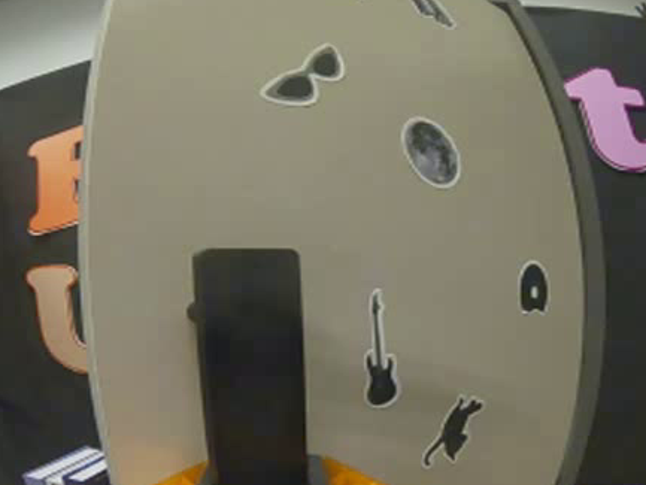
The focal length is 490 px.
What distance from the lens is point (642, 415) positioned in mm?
758

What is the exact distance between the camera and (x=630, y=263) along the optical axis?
0.807 m

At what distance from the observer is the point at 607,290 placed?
0.811 meters

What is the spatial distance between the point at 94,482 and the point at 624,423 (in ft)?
3.153

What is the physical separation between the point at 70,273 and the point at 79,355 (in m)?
0.215

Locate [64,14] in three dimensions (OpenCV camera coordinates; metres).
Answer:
(-0.979, -1.100, 1.565)

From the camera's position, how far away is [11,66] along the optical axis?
1.544 m

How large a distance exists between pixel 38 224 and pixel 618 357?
130.4 centimetres

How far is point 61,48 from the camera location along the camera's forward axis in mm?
1522

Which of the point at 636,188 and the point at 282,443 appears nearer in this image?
the point at 282,443

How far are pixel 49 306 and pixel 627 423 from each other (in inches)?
50.53

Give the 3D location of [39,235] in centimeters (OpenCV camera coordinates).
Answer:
(-66.6, -3.8, 102.3)

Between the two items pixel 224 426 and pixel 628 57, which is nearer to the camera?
pixel 224 426

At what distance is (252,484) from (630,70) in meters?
1.151

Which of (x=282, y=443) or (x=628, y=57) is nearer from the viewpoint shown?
(x=282, y=443)

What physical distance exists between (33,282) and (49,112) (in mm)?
513

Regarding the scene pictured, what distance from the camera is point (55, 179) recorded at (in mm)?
1038

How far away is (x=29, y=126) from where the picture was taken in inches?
43.21

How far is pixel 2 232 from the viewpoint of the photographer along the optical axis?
1.046 m

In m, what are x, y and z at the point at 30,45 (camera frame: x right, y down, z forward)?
(-1.115, -0.955, 1.552)

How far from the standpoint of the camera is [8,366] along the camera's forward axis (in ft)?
3.218
